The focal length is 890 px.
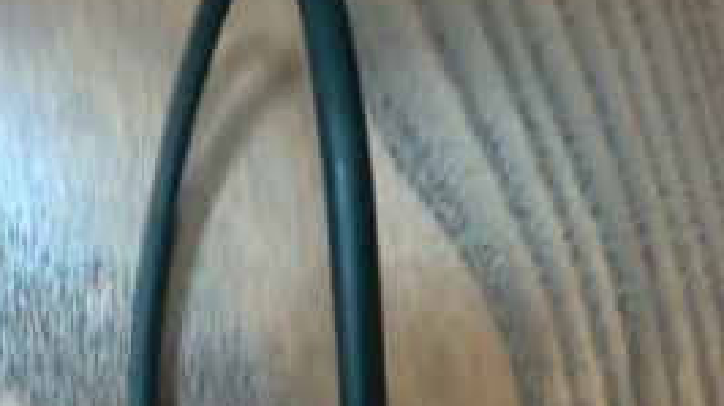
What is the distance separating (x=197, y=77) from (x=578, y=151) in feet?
0.20

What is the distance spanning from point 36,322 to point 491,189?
2.96 inches

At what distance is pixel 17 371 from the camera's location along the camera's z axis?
140mm

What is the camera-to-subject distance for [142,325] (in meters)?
0.14

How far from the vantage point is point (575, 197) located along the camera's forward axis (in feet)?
0.46

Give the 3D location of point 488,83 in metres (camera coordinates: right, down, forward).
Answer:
(0.020, -0.019, 0.142)

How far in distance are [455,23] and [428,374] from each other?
56mm

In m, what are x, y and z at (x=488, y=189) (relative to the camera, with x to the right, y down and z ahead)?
(0.020, -0.002, 0.139)

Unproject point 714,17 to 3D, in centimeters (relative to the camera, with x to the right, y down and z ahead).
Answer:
(5.6, -2.9, 14.1)

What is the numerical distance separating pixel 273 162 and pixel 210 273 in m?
0.02

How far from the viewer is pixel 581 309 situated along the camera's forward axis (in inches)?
5.36

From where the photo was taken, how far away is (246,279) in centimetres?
14.0

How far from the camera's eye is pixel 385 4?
0.14m

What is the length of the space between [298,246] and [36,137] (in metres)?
0.05

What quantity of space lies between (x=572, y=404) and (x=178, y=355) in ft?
0.20

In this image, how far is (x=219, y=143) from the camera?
5.62 inches

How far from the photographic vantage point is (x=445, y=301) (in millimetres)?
138

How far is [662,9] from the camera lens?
0.14m
